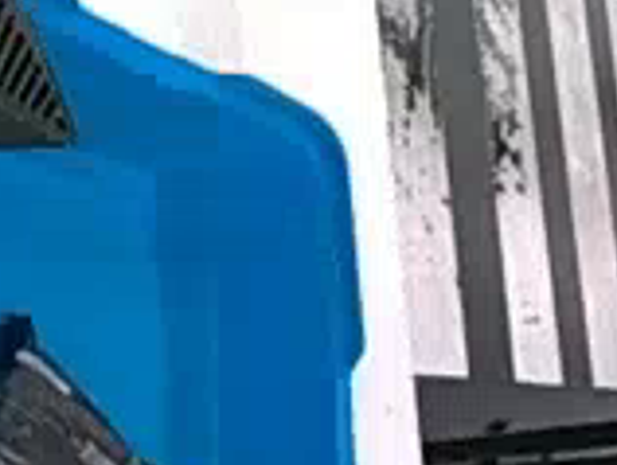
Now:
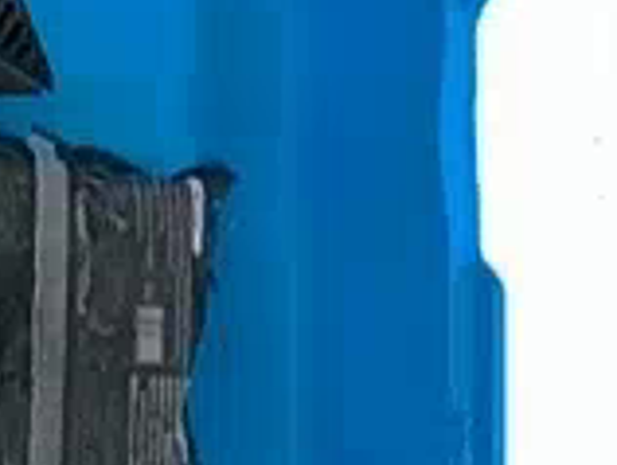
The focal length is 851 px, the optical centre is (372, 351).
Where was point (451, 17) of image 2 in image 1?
[338, 382]
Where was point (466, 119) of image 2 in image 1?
[349, 442]
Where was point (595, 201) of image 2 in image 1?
[393, 454]
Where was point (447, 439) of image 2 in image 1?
out of view
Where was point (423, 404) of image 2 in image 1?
out of view
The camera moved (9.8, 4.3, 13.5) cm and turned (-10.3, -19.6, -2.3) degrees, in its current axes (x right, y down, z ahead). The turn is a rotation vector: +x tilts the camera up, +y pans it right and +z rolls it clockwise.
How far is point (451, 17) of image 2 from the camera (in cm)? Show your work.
Same point in image 1: (338, 382)
Lens distortion: small
Corrected for the turn = (338, 382) rotated by (10.3, 19.6, 2.3) degrees = (641, 229)
Parallax in y = 229 - 17 = 212 px
Pixels from centre = 229 - 351 = -122 px
Depth = (focal length · move down - pixels from centre · move ahead) / parallax = (851 · 4.3 - (-122) · 13.5) / 212 = (3659.3 - (-1647)) / 212 = 5306.3 / 212 = 25.0 cm
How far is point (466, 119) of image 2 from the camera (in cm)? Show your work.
Same point in image 1: (349, 442)
Lens distortion: small
Corrected for the turn = (349, 442) rotated by (10.3, 19.6, 2.3) degrees = (649, 293)
Parallax in x = 649 - 466 = 183 px
Pixels from centre = 649 - 372 = 277 px
Depth = (focal length · move right - pixels from centre · move ahead) / parallax = (851 · 9.8 - 277 · 13.5) / 183 = (8339.8 - 3739.5) / 183 = 4600.3 / 183 = 25.1 cm
